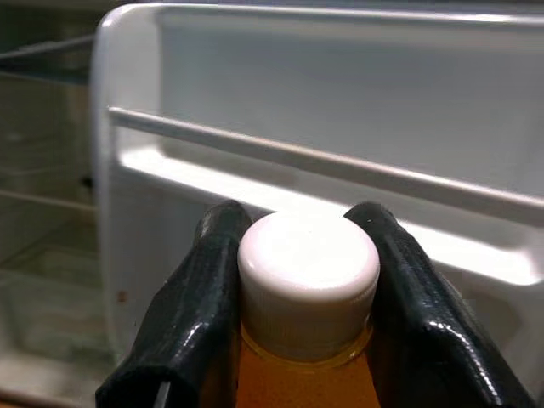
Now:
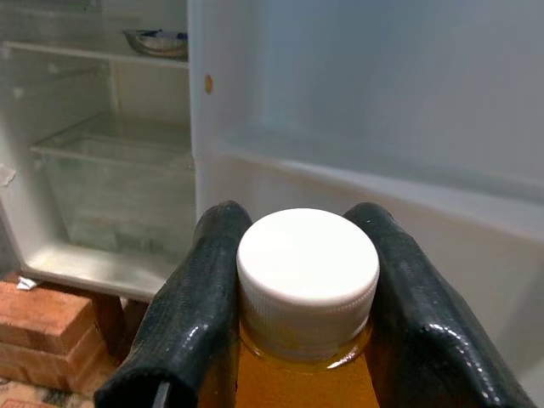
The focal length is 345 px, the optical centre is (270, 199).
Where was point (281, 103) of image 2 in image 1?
hidden
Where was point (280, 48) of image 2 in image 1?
hidden
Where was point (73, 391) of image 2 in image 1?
out of view
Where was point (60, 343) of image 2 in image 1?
out of view
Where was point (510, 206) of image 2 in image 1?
out of view
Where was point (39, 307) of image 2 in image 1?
out of view
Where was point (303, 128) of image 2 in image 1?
hidden
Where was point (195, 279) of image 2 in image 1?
on the gripper
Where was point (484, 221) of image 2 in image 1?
out of view
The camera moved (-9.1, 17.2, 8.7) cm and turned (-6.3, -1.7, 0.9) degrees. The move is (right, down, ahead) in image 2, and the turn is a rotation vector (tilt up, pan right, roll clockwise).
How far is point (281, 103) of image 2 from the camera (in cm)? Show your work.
In image 1: hidden, so can't triangulate
Depth ~ 33.6 cm
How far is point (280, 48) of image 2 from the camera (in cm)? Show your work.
In image 1: hidden, so can't triangulate
Depth ~ 31.3 cm
